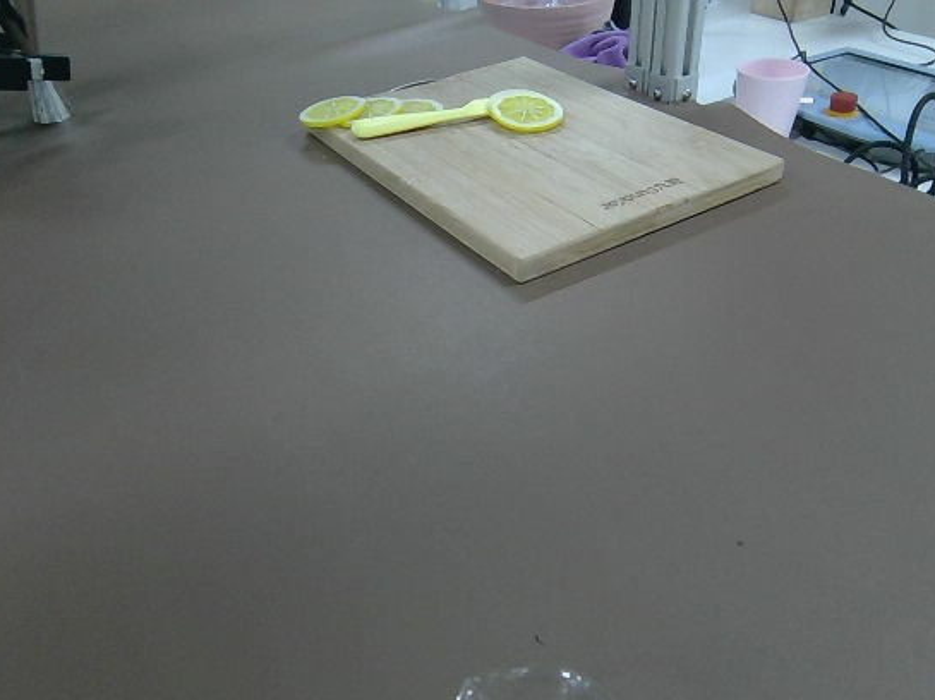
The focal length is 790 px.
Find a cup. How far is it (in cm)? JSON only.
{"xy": [769, 86], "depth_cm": 83.5}
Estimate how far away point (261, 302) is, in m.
0.483
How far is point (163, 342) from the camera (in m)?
0.454
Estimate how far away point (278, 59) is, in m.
0.872
